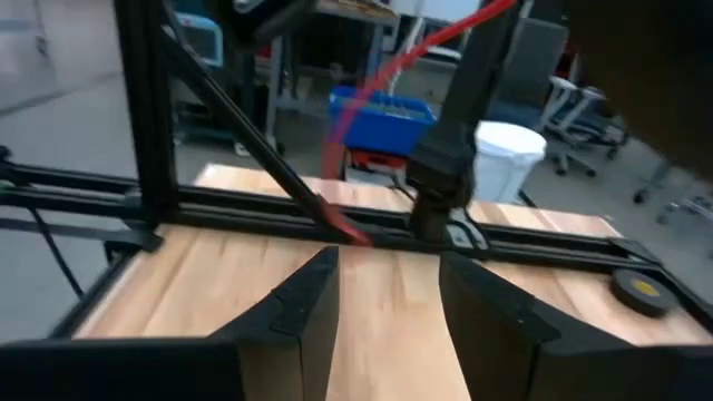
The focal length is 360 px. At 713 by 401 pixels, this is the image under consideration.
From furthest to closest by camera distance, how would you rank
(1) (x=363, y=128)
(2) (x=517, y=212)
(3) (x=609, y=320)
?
(1) (x=363, y=128), (2) (x=517, y=212), (3) (x=609, y=320)

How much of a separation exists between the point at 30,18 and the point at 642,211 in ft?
18.49

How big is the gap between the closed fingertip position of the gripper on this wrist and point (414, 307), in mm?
324

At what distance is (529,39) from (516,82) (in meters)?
0.29

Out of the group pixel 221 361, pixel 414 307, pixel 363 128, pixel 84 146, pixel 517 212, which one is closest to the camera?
pixel 221 361

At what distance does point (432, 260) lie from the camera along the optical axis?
19.58 inches

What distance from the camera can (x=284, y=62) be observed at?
2298 millimetres

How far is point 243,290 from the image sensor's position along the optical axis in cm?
39.2

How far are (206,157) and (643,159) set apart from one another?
404.5 cm

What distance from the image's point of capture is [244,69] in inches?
83.61

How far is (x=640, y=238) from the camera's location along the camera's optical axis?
2316 mm

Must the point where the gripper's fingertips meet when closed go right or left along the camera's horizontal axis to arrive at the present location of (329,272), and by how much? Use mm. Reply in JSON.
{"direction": "left", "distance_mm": 17}

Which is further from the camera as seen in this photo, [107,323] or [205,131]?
[205,131]

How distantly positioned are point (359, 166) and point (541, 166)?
6.507ft

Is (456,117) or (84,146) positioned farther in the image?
(84,146)

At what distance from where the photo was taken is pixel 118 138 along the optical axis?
2.23m

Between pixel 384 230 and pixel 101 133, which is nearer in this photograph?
pixel 384 230

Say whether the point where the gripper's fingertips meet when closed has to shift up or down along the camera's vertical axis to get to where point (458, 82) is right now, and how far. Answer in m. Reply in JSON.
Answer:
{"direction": "up", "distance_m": 0.160}

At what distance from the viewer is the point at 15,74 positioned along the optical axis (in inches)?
111.29

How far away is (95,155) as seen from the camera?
6.593 ft

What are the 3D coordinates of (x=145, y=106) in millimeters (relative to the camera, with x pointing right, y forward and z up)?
(-228, 384, 103)

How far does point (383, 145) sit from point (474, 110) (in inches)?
57.64

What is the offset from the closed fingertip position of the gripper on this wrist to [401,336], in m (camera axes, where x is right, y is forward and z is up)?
(0.035, 0.265, -0.121)

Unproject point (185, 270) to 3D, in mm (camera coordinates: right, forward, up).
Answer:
(-194, 403, -76)

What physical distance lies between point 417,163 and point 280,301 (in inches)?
15.53

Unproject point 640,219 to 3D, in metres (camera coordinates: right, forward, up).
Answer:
(2.026, 2.563, -0.124)

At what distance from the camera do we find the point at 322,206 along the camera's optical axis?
1.542ft
